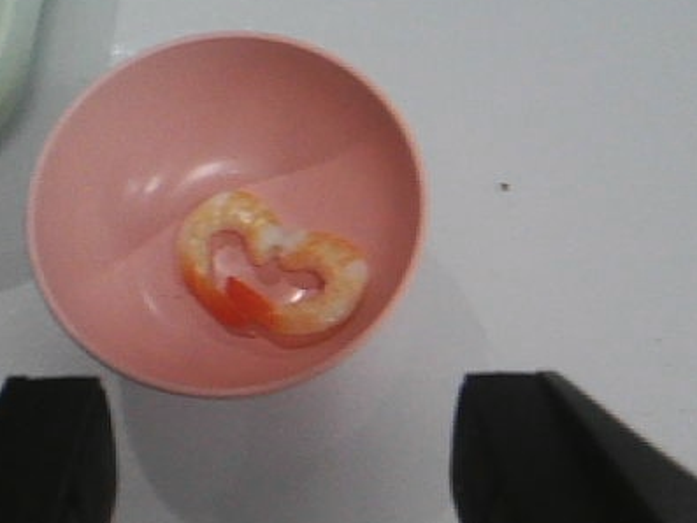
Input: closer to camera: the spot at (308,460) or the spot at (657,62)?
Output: The spot at (308,460)
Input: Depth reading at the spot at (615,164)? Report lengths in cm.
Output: 36 cm
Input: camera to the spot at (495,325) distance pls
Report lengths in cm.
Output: 33 cm
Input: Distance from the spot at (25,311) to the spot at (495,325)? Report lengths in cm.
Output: 18 cm
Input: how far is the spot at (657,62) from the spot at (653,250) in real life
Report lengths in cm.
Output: 9 cm
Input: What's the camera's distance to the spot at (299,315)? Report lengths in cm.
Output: 31 cm
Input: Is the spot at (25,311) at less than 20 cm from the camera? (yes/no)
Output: No
